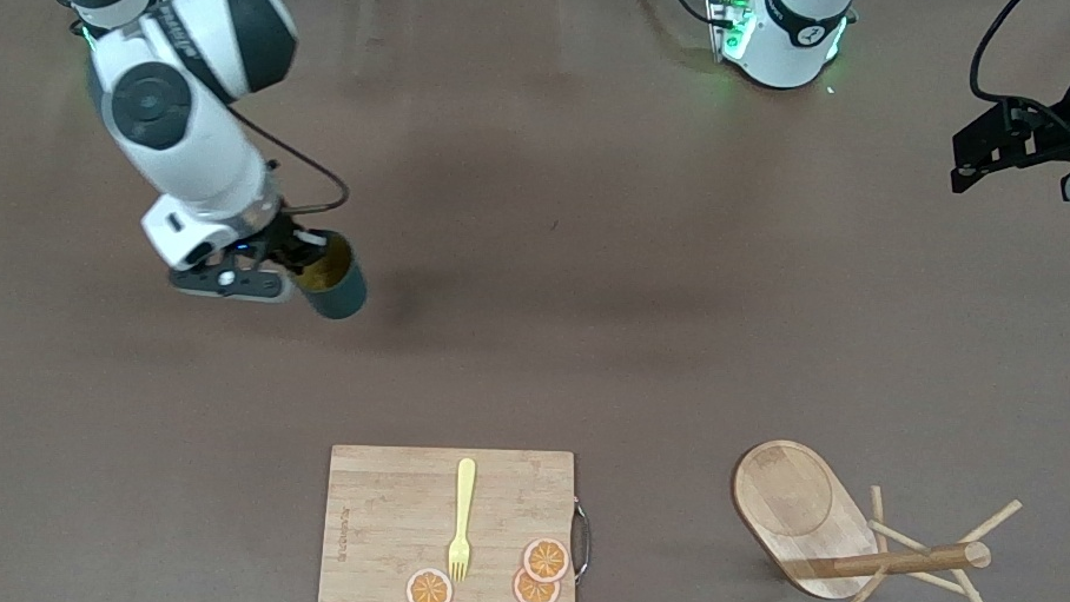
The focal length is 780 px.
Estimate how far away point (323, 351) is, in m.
1.134
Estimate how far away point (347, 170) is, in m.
1.240
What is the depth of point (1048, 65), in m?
1.285
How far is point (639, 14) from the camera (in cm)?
133.6
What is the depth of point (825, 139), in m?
1.241
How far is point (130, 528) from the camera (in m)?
1.045
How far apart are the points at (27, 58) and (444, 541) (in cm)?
107.5
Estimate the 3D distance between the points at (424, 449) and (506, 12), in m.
0.766
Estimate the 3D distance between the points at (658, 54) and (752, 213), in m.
0.328
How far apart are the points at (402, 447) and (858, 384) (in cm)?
65.0
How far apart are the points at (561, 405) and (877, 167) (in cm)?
64.3
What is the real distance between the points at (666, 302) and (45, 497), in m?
0.916
